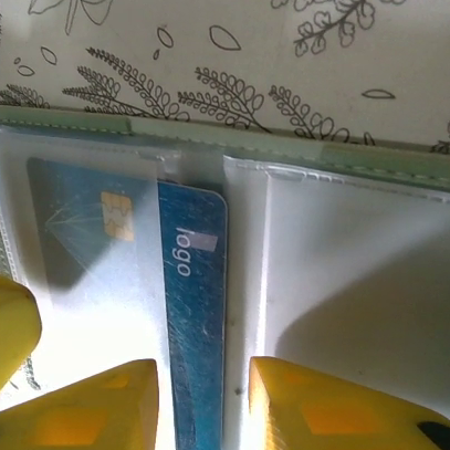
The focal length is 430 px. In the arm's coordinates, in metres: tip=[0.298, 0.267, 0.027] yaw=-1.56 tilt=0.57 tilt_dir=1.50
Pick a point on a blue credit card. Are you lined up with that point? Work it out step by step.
Blue credit card: pixel (194, 315)
Where the gripper would land: (229, 348)
Error right in the image ≈ -0.009 m
Error up in the image ≈ 0.006 m
Image right, in the arm's axes = (cos(yaw), sin(yaw)) = (cos(-1.56), sin(-1.56)) = (0.011, -1.000)
Image up, in the arm's axes = (-sin(yaw), cos(yaw)) = (1.000, 0.011)
Move = error right × image right + error up × image up = -0.009 × (0.011, -1.000) + 0.006 × (1.000, 0.011) = (0.006, 0.009) m
Goal = tip + move = (0.298, 0.267) + (0.006, 0.009) = (0.304, 0.276) m
Length of the move = √(0.006² + 0.009²) = 0.011 m
Lined up (within 0.02 m)? 0.011 < 0.02, so yes
